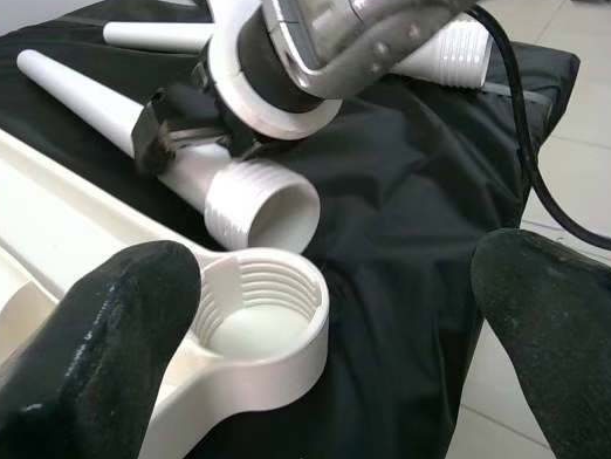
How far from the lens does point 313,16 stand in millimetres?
162

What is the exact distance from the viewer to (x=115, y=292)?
0.233 feet

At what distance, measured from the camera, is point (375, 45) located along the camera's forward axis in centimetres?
16.1

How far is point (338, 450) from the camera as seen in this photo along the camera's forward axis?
0.590 feet

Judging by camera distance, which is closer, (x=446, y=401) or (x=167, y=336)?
(x=167, y=336)

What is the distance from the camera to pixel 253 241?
243 millimetres

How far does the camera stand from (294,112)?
210 mm

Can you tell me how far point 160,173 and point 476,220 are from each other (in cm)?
18.2

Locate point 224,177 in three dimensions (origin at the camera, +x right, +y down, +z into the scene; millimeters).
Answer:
(-40, -25, 230)

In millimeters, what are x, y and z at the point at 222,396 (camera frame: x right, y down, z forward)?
(-30, 61, 174)

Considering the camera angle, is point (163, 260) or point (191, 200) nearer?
point (163, 260)

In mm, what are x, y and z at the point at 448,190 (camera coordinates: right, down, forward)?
(88, -24, 293)

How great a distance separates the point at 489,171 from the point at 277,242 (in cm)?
15.2

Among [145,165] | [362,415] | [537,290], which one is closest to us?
[537,290]

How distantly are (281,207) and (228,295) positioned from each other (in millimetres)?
58

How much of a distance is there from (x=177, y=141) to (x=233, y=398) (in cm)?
11.8

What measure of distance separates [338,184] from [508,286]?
20.9cm

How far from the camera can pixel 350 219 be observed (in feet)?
0.891

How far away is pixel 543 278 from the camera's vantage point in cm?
8.1

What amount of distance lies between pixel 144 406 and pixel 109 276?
0.023 meters

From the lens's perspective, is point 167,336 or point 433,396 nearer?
point 167,336

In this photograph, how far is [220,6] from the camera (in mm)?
200

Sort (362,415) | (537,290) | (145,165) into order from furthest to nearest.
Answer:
1. (145,165)
2. (362,415)
3. (537,290)
